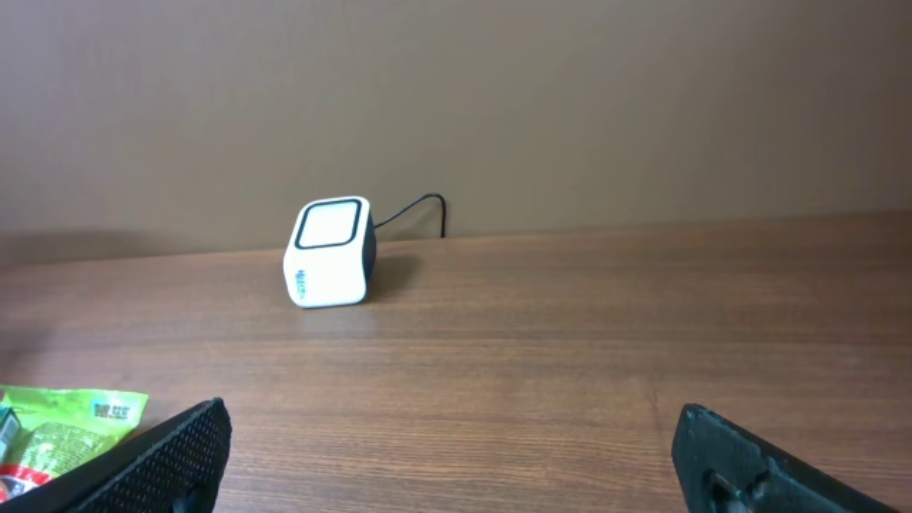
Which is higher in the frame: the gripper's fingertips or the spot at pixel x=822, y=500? The gripper's fingertips.
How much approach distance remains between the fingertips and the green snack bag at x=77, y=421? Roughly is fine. ~20 cm.
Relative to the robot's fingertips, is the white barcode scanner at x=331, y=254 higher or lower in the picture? Higher.
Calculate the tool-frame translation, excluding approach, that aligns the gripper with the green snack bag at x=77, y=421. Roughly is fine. 30 cm to the left, then 20 cm down.
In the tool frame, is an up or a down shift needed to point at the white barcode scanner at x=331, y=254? Down.
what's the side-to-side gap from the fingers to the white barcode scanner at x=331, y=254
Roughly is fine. 13 cm to the left.
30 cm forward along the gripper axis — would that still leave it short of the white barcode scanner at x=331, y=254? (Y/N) Y.
